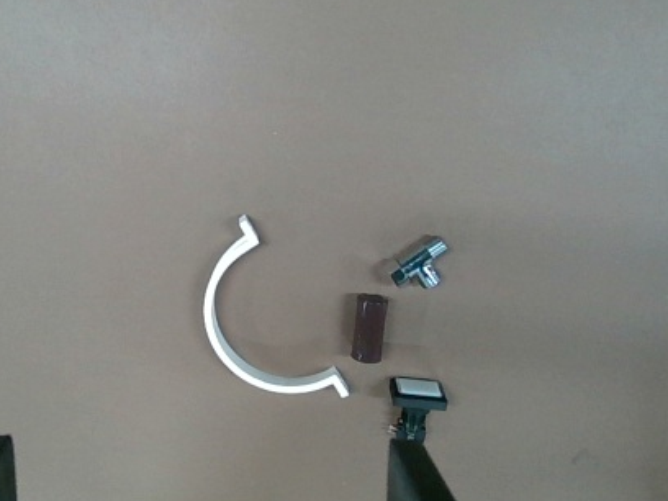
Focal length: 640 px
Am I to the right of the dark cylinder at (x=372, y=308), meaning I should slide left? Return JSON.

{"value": false}

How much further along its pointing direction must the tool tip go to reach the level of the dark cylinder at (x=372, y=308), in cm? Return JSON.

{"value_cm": 42.3}

